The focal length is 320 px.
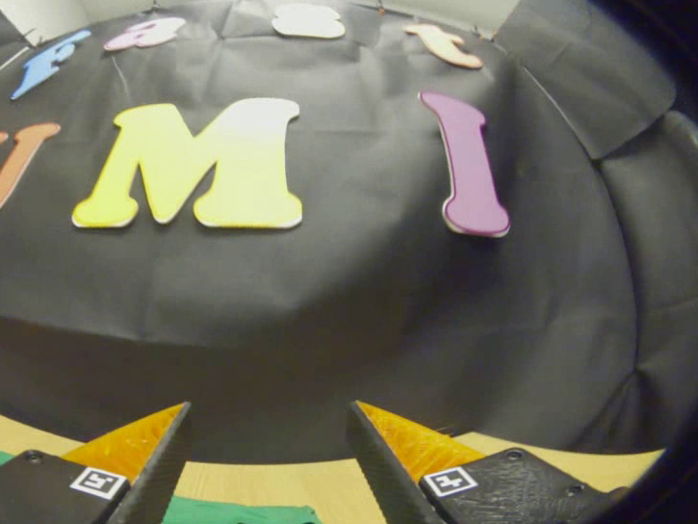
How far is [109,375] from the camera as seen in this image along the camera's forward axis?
0.896ft

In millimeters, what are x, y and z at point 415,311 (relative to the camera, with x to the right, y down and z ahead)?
(94, 75, 415)

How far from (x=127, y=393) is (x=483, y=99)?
909 mm

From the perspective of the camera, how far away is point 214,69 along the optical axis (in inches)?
19.33

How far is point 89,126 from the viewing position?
14.72 inches

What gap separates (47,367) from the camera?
23.6 centimetres

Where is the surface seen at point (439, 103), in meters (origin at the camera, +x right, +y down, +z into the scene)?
(0.193, -0.334, 0.493)

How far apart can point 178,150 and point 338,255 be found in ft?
1.030

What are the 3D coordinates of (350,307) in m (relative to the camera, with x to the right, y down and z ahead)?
(0.004, 0.065, 0.386)

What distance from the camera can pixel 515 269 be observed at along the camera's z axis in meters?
0.469

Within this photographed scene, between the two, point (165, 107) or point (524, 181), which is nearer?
point (165, 107)

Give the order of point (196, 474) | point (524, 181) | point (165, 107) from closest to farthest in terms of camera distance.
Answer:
point (196, 474) → point (165, 107) → point (524, 181)

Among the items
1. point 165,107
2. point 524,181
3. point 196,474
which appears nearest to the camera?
point 196,474

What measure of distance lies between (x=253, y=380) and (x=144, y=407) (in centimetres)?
15.4

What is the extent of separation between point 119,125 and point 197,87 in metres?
0.180

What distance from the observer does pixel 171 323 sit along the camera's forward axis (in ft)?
1.035

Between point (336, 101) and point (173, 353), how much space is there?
546mm

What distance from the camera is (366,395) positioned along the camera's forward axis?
0.381 meters

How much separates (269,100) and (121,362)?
0.546 meters

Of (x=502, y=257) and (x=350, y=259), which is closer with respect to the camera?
(x=350, y=259)

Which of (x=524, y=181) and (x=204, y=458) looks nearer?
(x=204, y=458)

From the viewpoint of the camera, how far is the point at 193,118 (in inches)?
17.16

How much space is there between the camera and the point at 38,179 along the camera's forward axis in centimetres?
30.3
